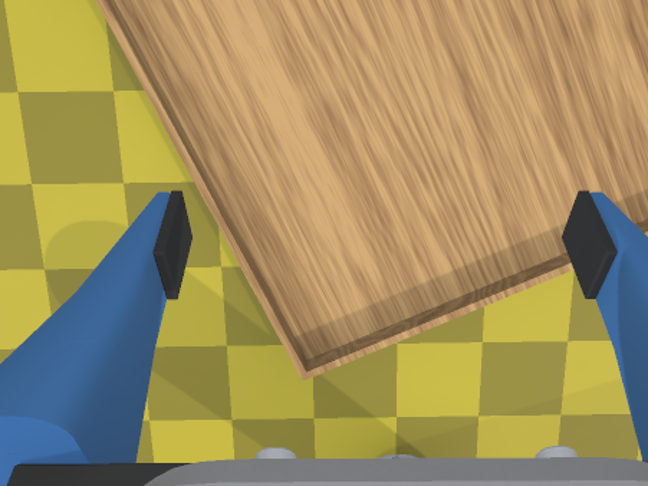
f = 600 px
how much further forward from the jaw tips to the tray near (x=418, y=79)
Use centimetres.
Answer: 14.3 centimetres
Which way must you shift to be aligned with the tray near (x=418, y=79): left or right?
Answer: Right
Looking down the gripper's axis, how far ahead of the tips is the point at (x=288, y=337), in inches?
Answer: 3.1 inches
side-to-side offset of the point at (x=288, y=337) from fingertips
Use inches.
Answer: 1.3 inches to the left
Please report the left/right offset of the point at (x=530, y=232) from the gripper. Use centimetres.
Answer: 8.7 centimetres to the right
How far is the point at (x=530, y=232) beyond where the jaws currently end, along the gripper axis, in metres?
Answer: 0.109 metres
